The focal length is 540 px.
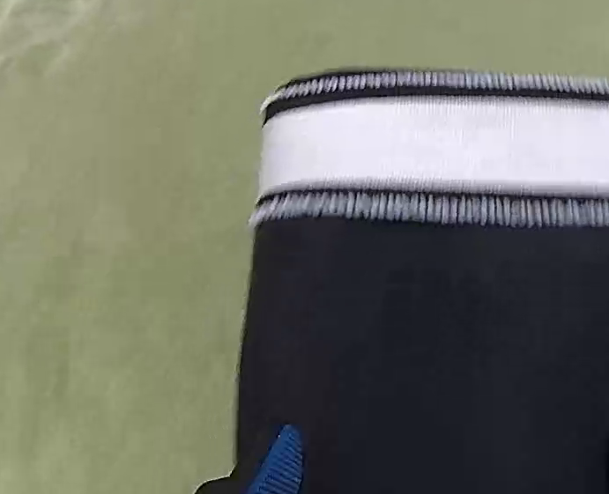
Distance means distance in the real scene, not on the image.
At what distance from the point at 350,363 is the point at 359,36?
0.679ft

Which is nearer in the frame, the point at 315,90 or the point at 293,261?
the point at 293,261

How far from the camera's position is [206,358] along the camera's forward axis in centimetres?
17.9

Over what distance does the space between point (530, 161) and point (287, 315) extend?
7.7 cm

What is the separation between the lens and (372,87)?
16.2cm

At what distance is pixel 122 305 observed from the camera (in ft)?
0.654

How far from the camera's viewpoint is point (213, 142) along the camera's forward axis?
0.803 ft

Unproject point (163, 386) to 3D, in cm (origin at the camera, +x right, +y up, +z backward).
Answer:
(-4.9, -4.5, -17.6)

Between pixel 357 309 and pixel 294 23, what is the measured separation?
22.0 centimetres

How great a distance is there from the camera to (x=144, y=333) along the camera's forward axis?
190 millimetres

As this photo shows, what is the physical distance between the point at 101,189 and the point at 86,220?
1.8cm

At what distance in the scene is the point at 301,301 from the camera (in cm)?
14.1

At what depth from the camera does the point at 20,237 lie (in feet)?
0.779

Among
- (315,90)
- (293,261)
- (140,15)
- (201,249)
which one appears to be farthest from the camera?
(140,15)

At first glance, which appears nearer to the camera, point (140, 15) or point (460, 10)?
point (460, 10)

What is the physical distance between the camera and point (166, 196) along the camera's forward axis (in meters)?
0.229

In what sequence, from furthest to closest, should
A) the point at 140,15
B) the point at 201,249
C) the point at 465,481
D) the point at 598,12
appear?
the point at 140,15 → the point at 598,12 → the point at 201,249 → the point at 465,481

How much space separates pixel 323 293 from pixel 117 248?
11.5 cm

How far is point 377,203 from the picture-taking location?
0.146 meters

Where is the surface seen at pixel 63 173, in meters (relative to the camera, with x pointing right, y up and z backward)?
(-0.126, 0.038, -0.258)

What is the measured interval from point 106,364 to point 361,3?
0.789 feet

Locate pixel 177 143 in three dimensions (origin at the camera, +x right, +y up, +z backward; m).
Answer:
(-0.061, 0.048, -0.250)
